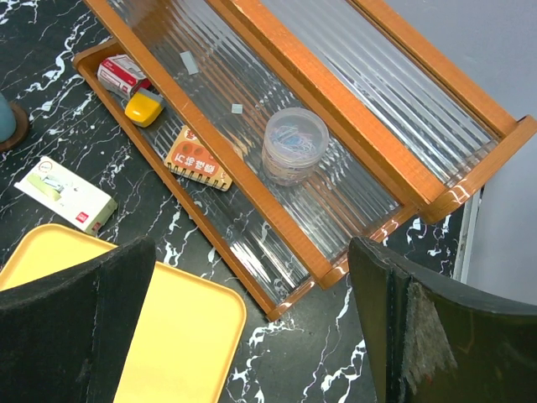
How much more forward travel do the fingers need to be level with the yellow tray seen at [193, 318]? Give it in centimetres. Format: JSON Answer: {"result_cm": 7.6}
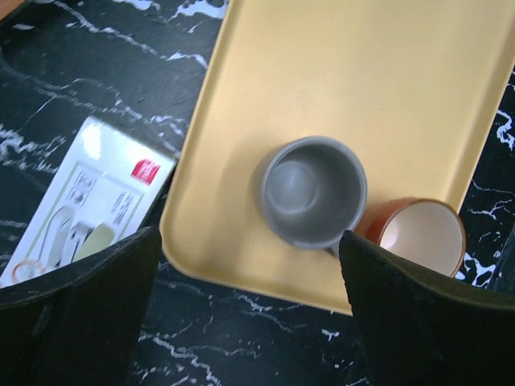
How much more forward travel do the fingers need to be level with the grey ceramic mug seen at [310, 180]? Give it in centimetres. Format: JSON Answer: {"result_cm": 7.5}
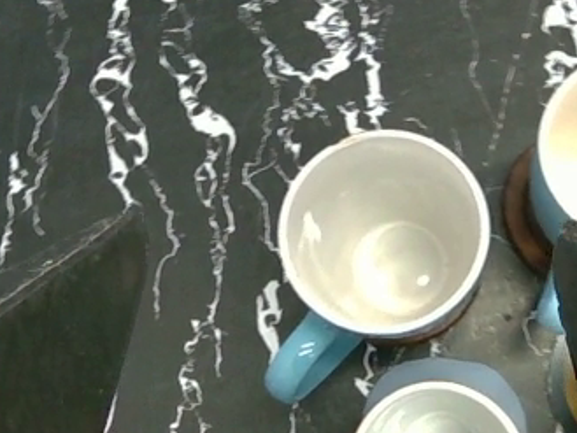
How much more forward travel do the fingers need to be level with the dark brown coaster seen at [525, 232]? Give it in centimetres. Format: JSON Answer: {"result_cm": 11.8}
